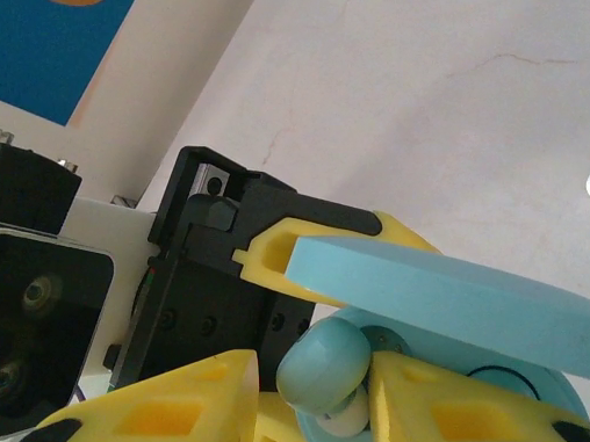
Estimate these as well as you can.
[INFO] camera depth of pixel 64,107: 65.0cm
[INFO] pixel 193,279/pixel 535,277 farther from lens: pixel 535,277
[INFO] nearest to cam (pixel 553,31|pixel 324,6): pixel 553,31
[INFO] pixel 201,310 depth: 14.6cm
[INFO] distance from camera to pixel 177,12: 67.9cm
